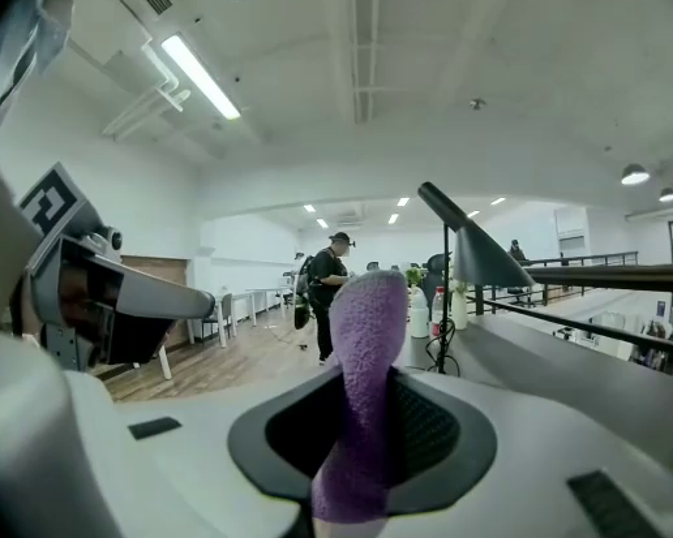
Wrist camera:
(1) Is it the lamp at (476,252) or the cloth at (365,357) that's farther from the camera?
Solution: The lamp.
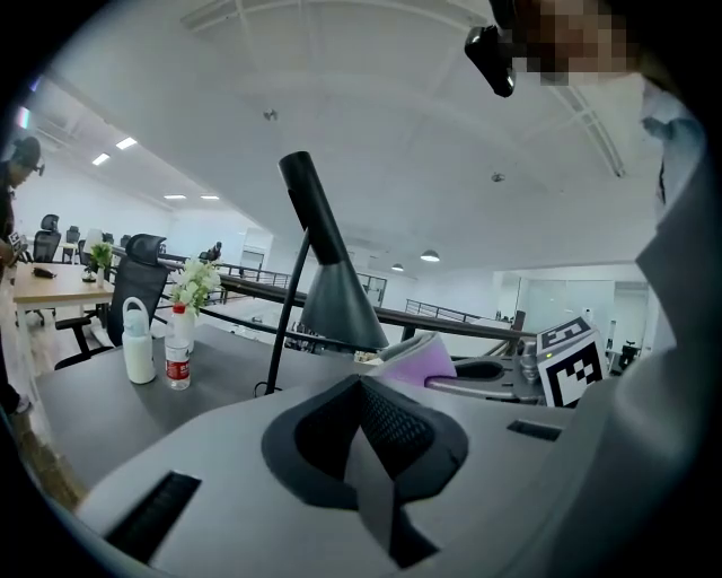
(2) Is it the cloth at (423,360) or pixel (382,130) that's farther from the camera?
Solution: Pixel (382,130).
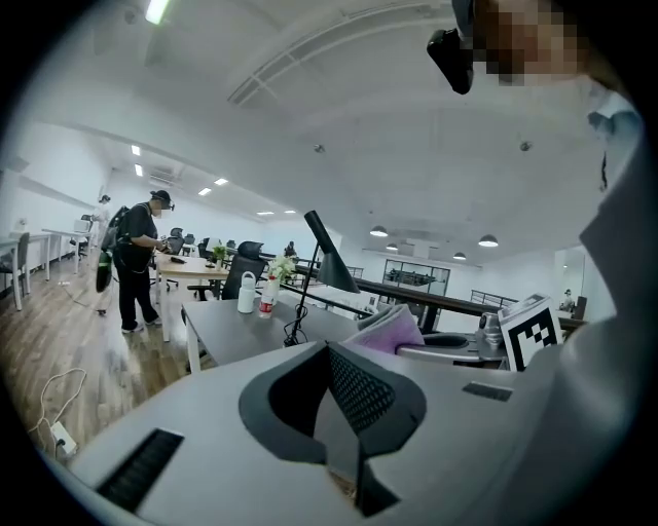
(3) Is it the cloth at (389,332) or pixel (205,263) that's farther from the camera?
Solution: Pixel (205,263).
